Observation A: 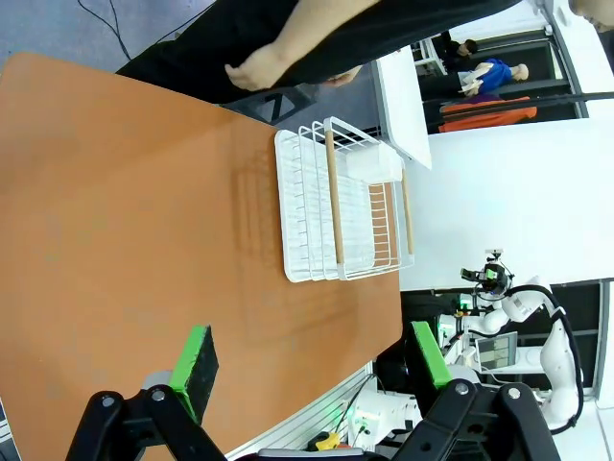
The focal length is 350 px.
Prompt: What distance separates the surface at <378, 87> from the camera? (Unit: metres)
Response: 1.224m

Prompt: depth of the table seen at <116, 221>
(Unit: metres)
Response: 0.401m

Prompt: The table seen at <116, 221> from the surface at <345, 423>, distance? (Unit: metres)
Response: 0.885m

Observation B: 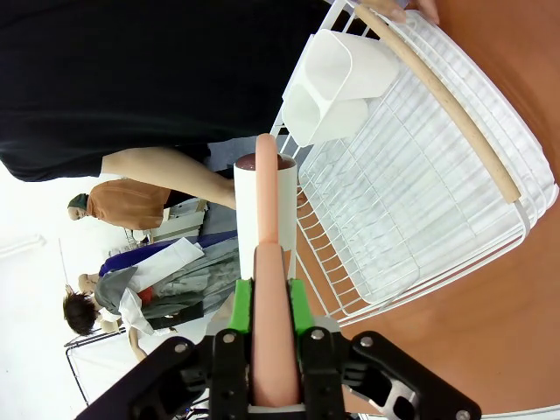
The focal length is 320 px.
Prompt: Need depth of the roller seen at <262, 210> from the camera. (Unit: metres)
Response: 0.169m

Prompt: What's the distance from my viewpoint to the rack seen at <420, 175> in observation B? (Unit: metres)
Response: 0.434m

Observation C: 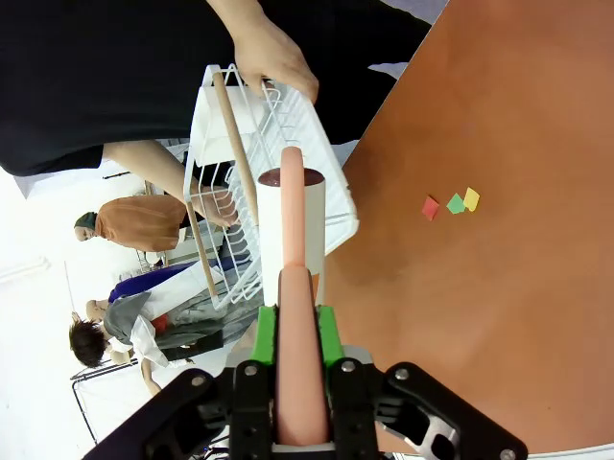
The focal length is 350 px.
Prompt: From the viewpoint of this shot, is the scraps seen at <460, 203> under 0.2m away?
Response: no

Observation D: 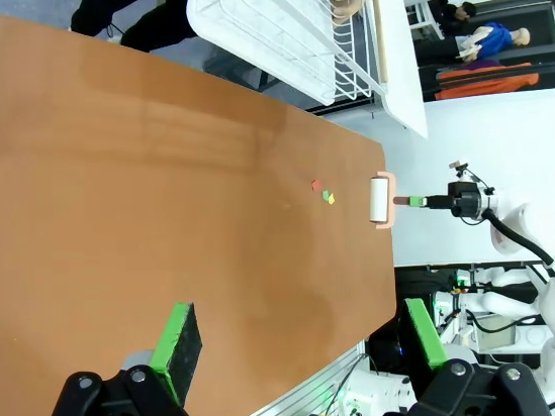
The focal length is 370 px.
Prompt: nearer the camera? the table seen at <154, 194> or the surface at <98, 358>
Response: the surface at <98, 358>

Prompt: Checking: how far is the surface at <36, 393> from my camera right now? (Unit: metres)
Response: 0.303m

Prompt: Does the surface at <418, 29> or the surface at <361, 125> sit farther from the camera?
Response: the surface at <418, 29>

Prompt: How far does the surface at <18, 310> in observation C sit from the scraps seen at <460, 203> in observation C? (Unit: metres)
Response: 5.042m

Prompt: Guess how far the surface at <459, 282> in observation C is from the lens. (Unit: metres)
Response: 0.480m

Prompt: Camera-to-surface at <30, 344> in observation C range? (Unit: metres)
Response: 3.234m

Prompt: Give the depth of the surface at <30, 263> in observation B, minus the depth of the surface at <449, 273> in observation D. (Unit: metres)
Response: 1.518m

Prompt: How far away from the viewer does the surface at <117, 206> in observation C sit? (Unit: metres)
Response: 2.583m

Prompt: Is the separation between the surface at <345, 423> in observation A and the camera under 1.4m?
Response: yes

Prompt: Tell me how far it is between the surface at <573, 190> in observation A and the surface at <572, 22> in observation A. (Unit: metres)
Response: 1.991m

